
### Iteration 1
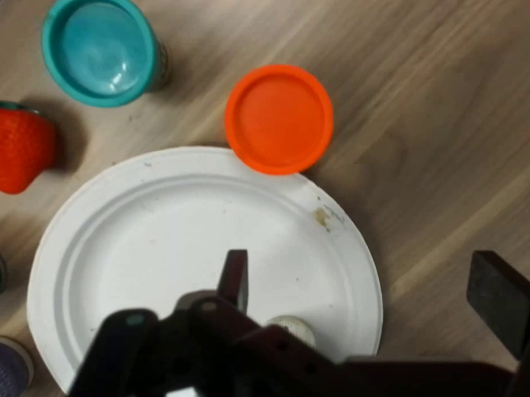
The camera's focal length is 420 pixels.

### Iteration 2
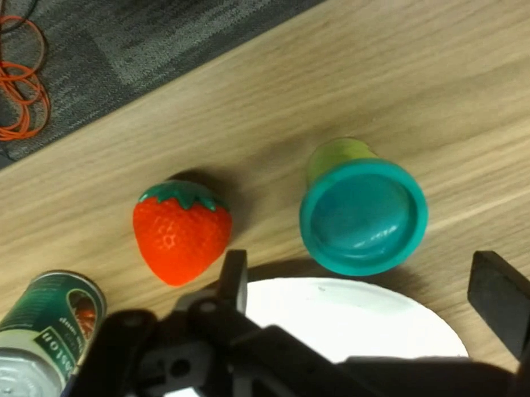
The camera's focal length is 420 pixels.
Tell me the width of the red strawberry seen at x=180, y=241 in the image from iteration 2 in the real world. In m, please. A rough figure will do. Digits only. 0.04
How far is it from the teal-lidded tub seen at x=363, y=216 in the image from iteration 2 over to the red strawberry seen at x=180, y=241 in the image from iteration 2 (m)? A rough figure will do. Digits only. 0.08
